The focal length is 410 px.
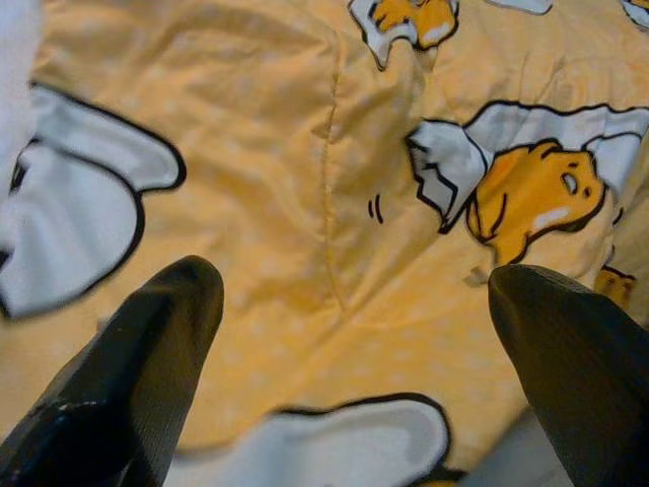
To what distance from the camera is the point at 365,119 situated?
32.1cm

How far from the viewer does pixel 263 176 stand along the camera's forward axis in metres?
0.296

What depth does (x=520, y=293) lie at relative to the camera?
0.090m

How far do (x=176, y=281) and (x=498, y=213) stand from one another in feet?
1.222

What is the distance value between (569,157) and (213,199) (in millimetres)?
354

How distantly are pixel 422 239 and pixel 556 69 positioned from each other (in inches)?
10.07

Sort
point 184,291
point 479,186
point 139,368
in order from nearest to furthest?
point 139,368 < point 184,291 < point 479,186

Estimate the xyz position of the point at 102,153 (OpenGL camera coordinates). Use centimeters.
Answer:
(-14.7, 5.8, -27.7)

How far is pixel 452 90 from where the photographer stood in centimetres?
38.4

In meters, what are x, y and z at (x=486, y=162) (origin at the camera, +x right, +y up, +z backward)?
(0.155, 0.074, -0.396)

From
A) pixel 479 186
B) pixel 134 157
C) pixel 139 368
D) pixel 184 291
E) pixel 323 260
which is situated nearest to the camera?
pixel 139 368

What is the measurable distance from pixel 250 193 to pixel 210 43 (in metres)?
0.116

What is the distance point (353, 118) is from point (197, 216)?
0.451 ft

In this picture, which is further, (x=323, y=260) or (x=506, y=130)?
(x=506, y=130)

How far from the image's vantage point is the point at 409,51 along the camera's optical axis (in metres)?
0.332

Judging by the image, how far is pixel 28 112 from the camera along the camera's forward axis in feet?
0.918

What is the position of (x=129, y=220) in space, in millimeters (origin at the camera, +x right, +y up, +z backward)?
(-132, 14, -283)

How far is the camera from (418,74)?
0.344m

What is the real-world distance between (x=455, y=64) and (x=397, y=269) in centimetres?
21.1

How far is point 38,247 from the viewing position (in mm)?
265

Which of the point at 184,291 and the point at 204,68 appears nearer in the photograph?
the point at 184,291

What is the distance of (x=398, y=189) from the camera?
35.7 centimetres

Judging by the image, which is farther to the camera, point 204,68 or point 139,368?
point 204,68
